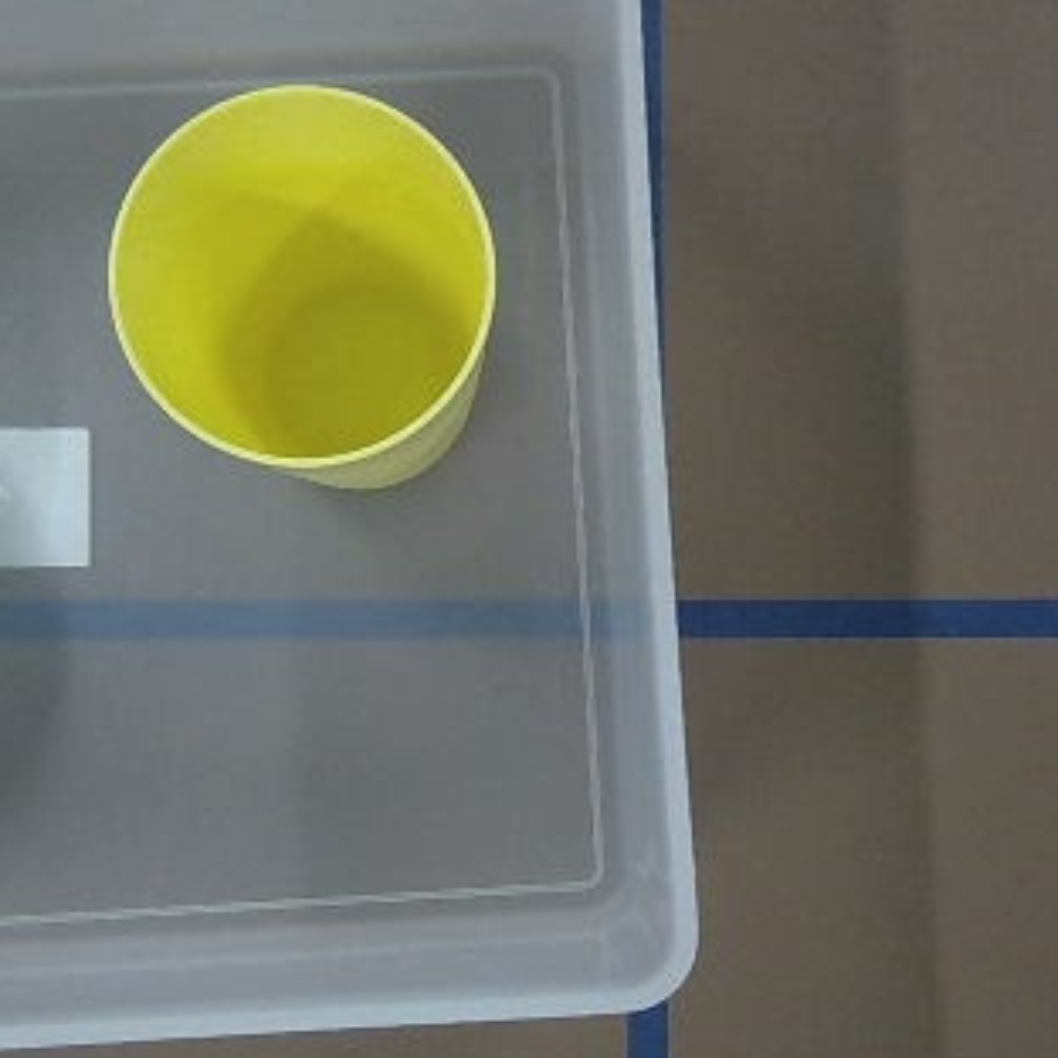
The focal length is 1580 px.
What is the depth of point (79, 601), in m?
0.396
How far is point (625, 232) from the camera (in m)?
0.320
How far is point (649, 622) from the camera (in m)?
0.312
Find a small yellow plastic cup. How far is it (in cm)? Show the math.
Position in the image: (303, 249)
Edge pixels: (116, 232), (488, 325)
Size in pixels = sqrt((488 - 116)**2 + (325 - 232)**2) = 383 px
Real size ~ 8.7 cm
Distance = focal length * real size / size in pixels = 1580 * 8.7 / 383 = 35.9 cm
